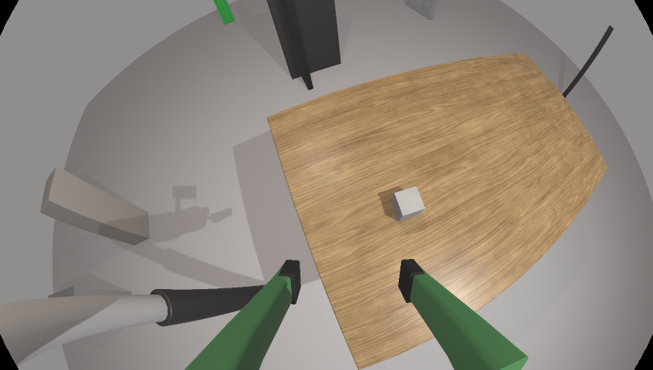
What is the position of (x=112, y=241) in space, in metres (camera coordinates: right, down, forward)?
(-1.966, 0.521, 1.336)

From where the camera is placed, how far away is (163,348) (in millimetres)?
975

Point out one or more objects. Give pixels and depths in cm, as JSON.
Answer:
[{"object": "cube", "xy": [407, 203], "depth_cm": 36.1}]

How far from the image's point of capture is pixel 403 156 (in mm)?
442

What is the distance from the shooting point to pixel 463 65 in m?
0.534

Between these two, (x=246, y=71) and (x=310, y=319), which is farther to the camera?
(x=246, y=71)

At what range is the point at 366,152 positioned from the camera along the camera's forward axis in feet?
1.493

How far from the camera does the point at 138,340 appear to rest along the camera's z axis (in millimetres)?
993

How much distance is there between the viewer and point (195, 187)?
1410mm

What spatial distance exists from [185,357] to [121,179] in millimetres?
1760

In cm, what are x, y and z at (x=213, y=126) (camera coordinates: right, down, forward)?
(-91.3, -47.7, 160.8)

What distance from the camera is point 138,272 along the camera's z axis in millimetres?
1208

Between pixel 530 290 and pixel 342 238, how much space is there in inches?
57.22

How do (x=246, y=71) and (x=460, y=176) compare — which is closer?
(x=460, y=176)

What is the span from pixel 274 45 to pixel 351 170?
2150 mm

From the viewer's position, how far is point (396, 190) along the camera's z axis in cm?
41.7

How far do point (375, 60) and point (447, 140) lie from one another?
157.5 cm

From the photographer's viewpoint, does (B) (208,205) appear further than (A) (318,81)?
No
